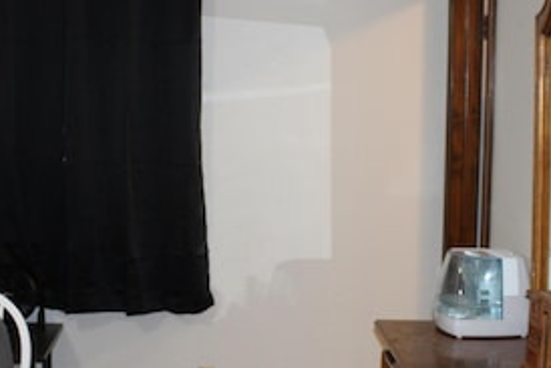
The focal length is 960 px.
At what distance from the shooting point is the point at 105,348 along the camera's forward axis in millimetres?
4124

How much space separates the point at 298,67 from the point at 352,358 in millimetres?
1281

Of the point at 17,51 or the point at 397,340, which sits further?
the point at 17,51

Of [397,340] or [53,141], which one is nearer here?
[397,340]

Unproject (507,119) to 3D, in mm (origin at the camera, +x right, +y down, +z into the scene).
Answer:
(799, -220, 3345)

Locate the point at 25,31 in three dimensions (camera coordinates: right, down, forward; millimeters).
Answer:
(-1012, -616, 3906)

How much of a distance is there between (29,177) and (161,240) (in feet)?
1.97

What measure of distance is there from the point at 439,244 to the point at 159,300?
1.22m

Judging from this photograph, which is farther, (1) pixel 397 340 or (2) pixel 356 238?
(2) pixel 356 238

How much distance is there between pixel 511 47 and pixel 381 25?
0.88 m

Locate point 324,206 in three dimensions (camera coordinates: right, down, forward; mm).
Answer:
(210, 96, 4116)

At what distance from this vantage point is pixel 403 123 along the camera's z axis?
410cm

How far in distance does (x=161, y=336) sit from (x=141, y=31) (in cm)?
130

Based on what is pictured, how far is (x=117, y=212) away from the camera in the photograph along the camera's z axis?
3.95 meters

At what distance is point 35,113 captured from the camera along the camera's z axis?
392cm

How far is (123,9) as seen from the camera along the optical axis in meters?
3.91

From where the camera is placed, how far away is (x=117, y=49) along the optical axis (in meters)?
3.91

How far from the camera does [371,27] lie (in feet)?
13.4

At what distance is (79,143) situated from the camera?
3.91 m

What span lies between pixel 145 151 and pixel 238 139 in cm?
40

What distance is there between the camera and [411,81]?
409 cm
